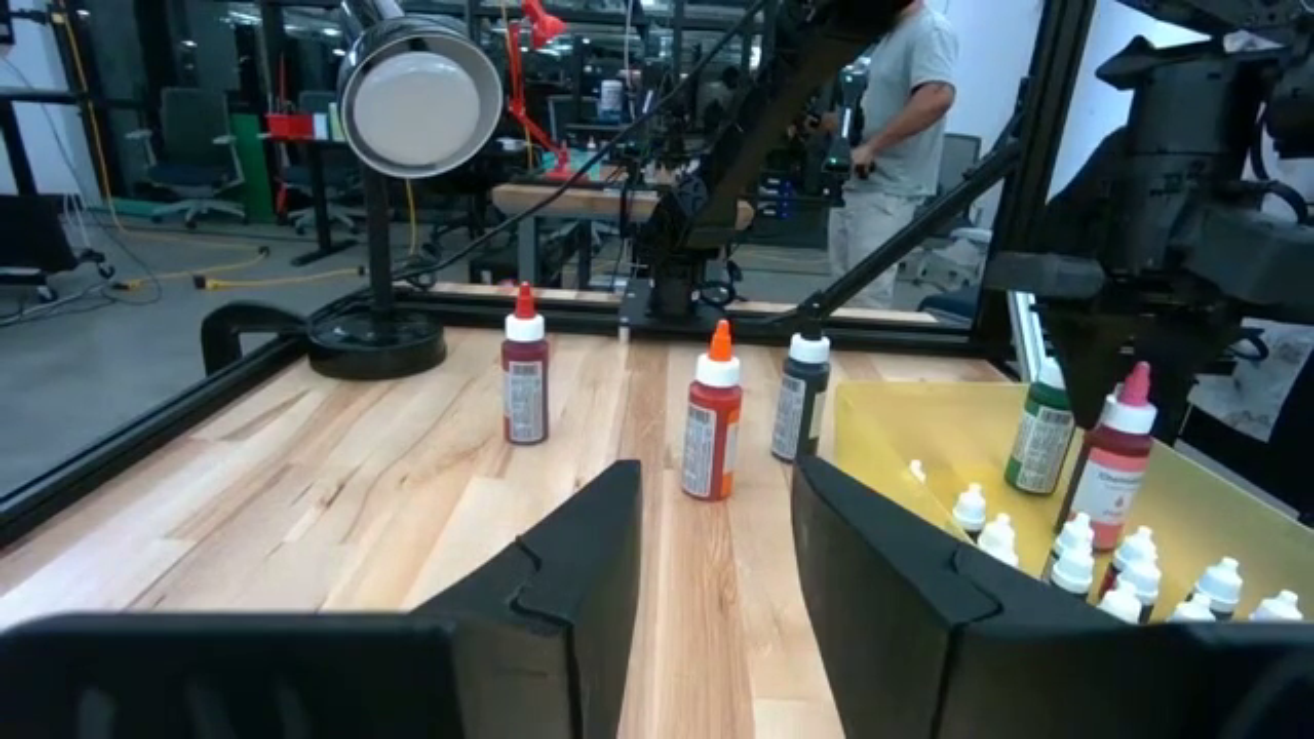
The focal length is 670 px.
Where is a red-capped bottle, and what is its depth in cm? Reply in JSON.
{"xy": [526, 349], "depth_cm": 48.2}
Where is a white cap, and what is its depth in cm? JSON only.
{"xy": [1124, 598], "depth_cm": 31.8}
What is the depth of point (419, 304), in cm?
78.3
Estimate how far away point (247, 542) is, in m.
0.38
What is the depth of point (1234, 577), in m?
0.33
